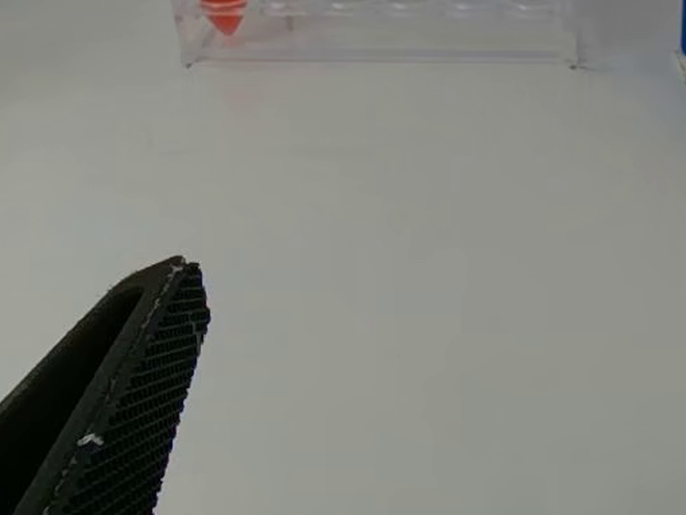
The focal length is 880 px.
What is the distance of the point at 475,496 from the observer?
0.265 meters

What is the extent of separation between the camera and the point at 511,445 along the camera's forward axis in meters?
0.280

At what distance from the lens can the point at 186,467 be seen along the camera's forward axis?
28.7 centimetres

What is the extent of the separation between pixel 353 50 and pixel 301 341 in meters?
0.265

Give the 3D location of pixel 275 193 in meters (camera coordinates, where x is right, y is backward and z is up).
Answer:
(-0.030, -0.422, 0.029)

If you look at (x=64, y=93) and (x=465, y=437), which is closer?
(x=465, y=437)

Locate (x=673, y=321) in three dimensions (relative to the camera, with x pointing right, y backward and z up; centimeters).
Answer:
(12.7, -32.3, -2.4)

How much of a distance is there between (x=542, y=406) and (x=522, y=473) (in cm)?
3.2

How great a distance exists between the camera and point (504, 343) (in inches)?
12.68

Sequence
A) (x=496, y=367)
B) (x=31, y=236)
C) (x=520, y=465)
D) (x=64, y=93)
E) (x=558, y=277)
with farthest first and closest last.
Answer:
1. (x=64, y=93)
2. (x=31, y=236)
3. (x=558, y=277)
4. (x=496, y=367)
5. (x=520, y=465)

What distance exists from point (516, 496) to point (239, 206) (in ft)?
0.675

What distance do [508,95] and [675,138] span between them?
0.319 feet

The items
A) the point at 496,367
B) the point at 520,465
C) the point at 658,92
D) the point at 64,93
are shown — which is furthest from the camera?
the point at 64,93

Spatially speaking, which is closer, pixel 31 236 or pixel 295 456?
pixel 295 456

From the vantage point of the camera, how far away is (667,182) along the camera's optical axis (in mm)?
404

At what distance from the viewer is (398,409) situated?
29.9cm

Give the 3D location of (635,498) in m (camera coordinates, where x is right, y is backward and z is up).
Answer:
(0.090, -0.257, -0.074)

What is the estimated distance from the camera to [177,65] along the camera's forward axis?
1.806 feet

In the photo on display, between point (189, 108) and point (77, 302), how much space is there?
16.9 centimetres

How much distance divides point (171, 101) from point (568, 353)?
28.8 cm

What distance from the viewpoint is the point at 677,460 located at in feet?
0.881

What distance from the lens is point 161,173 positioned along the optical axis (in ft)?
1.465

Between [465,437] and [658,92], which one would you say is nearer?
[465,437]
